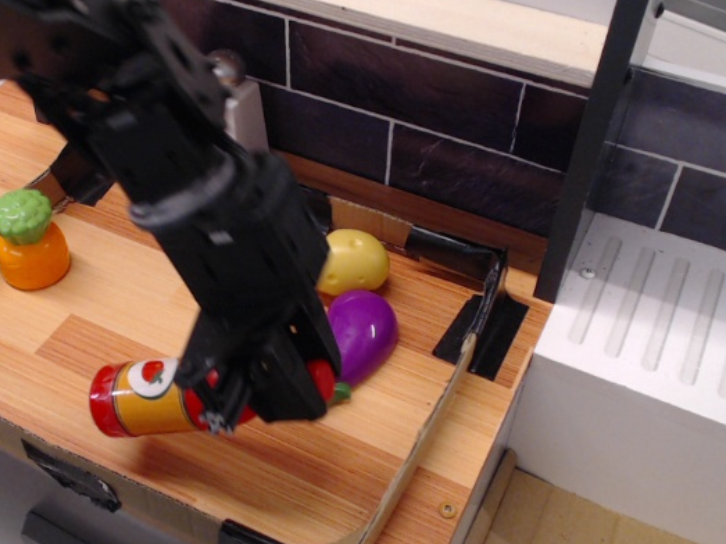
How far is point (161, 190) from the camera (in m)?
0.277
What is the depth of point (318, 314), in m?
0.335
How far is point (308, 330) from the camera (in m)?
0.337
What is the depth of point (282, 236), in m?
0.275
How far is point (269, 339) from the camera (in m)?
0.304
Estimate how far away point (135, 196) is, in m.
0.279
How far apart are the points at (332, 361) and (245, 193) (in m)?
0.104
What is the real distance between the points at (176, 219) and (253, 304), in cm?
4.4
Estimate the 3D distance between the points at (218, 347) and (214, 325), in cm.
1.3
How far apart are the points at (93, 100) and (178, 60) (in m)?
0.046
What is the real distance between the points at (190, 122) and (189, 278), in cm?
5.6
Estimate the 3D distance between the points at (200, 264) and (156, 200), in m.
0.028
